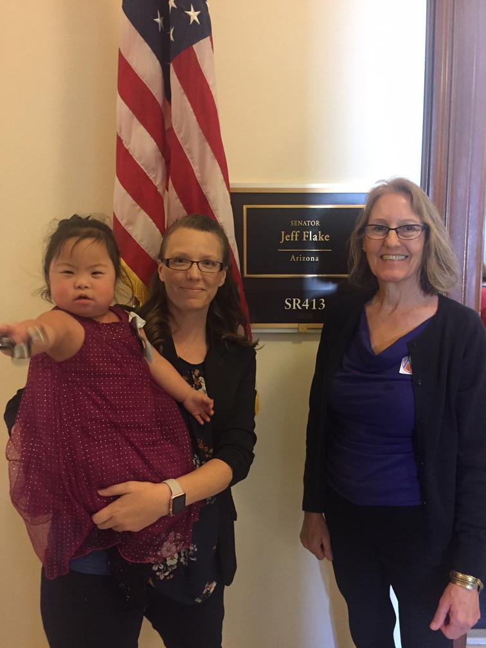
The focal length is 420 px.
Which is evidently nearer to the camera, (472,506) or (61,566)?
(61,566)

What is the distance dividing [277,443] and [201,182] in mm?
979

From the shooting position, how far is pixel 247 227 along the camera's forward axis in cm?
150

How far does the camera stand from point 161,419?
96 centimetres

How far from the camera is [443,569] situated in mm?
1071

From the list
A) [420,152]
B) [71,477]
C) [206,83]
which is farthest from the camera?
[420,152]

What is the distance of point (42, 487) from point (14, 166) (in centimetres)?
115

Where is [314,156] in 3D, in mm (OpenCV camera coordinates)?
(255, -596, 1498)

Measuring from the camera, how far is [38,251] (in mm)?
1515

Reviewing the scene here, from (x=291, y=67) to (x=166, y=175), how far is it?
60cm

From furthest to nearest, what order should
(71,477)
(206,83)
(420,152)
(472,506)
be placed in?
(420,152)
(206,83)
(472,506)
(71,477)

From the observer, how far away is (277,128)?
149 cm

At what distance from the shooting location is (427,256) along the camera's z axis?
114 cm

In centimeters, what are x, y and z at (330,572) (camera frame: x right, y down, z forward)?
(34, 96, 163)

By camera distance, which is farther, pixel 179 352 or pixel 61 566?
pixel 179 352

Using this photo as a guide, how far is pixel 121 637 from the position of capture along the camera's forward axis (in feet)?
3.17

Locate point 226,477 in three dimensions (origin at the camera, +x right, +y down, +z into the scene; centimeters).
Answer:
(-4, 36, 98)

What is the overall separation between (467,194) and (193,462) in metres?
1.27

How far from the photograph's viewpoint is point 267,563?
5.33 feet

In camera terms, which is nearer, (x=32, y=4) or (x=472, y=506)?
(x=472, y=506)

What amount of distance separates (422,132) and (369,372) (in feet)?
3.06

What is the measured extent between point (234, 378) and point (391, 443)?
446 mm

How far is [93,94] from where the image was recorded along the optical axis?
1.47 meters
